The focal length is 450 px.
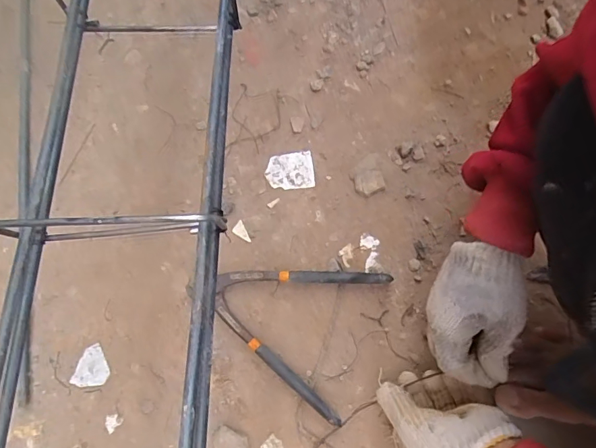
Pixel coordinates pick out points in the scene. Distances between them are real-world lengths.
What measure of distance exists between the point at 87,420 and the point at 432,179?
48.0 centimetres

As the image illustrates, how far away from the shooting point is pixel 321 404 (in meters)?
0.456

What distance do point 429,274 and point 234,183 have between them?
259 mm

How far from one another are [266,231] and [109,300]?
200 millimetres

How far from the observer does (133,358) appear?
19.68 inches

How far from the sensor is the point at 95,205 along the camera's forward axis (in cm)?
54.8

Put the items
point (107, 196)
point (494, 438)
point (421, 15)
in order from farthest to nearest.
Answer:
1. point (421, 15)
2. point (107, 196)
3. point (494, 438)

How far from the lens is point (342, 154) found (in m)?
0.564

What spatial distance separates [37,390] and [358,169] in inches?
17.67

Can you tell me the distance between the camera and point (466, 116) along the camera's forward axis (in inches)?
21.97

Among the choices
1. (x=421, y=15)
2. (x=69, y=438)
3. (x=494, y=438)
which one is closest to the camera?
(x=494, y=438)

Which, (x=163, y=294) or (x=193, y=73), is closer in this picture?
(x=163, y=294)

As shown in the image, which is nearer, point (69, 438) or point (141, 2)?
point (69, 438)

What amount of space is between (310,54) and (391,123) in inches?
5.97

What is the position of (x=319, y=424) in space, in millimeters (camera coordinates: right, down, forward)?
(22, 209, 466)

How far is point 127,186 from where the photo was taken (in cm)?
55.6

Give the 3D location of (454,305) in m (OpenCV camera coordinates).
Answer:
(0.131, 0.068, 0.372)

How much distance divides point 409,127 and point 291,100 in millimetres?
157

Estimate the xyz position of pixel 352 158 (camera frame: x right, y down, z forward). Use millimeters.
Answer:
(69, -83, 563)

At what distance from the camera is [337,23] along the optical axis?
0.621m

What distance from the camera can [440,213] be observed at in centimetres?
53.0

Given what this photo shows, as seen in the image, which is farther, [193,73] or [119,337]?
[193,73]

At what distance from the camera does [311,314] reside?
19.81 inches
